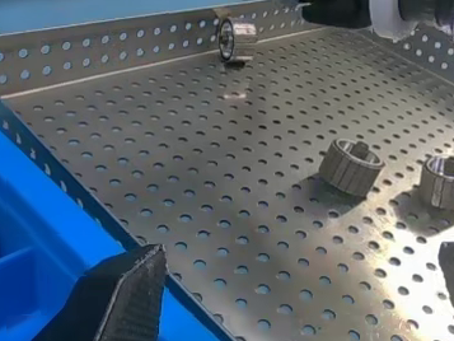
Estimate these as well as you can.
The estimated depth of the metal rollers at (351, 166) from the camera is 29.4 cm.
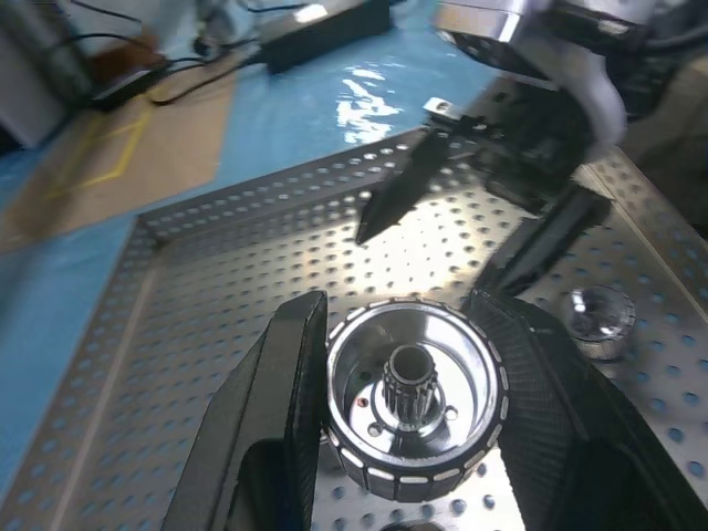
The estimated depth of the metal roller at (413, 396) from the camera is 8.0 cm.
